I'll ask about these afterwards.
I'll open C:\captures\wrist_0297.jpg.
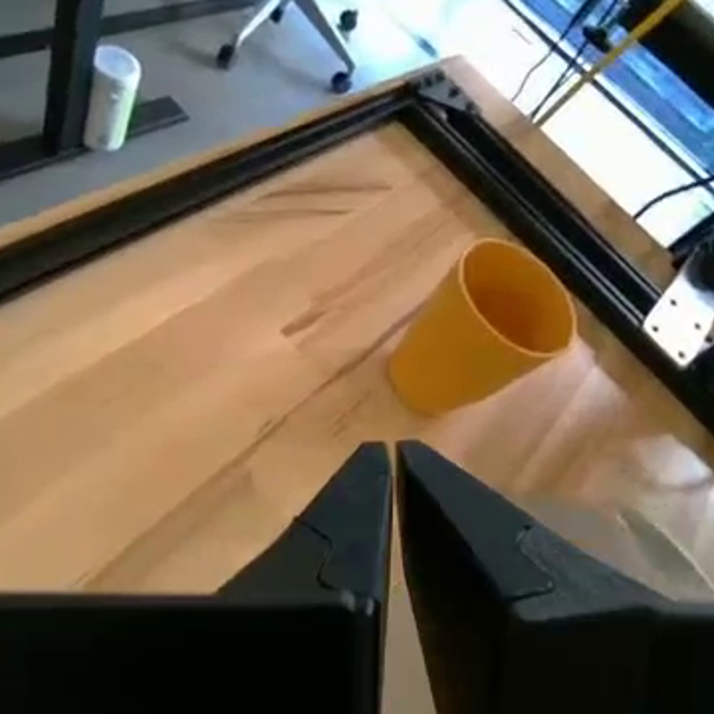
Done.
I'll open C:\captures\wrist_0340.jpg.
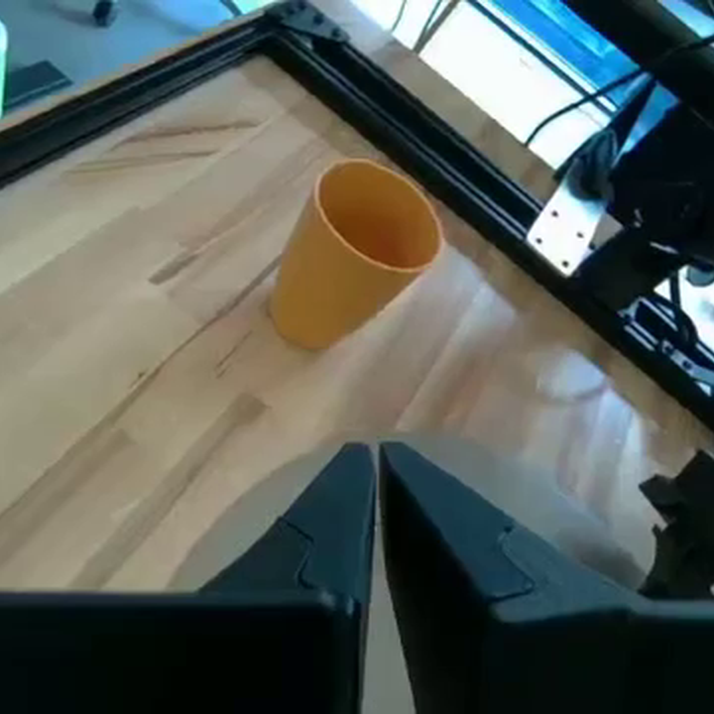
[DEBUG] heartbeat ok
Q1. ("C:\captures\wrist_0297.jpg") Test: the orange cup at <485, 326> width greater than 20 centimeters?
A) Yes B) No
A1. B

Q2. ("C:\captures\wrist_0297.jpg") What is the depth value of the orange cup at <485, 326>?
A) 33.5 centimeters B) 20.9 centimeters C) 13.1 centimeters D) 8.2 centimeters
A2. A

